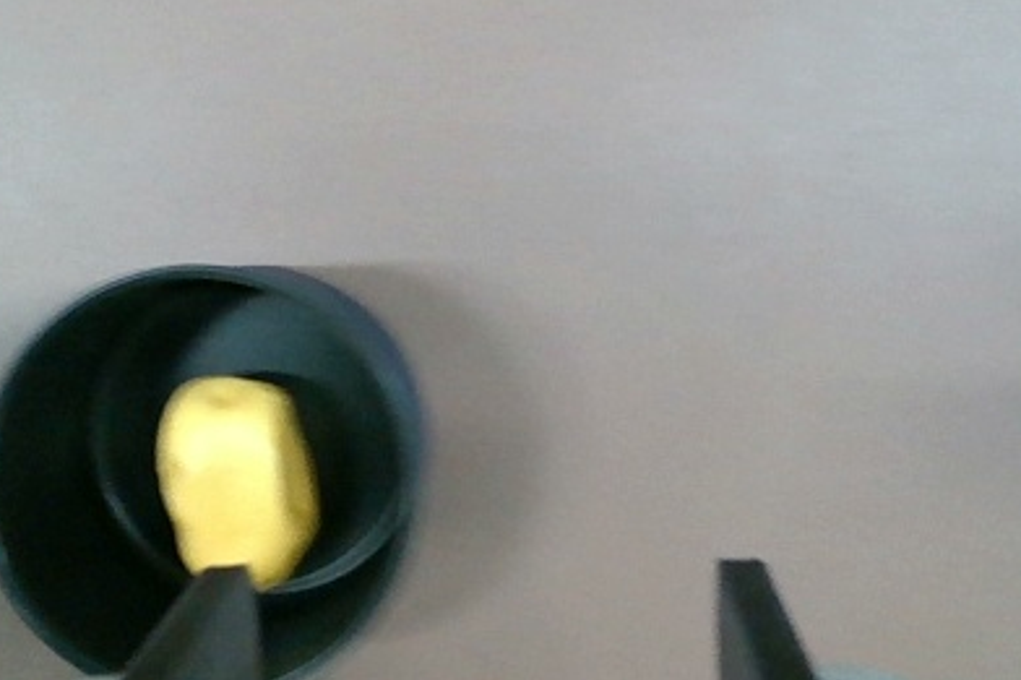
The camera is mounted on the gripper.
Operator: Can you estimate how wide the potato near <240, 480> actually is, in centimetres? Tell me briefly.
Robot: 6.3 centimeters or so.
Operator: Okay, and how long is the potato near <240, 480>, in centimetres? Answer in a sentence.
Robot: That's around 8.9 centimeters.
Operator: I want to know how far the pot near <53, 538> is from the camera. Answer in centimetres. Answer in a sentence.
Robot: The camera is 41.6 centimeters from the pot near <53, 538>.
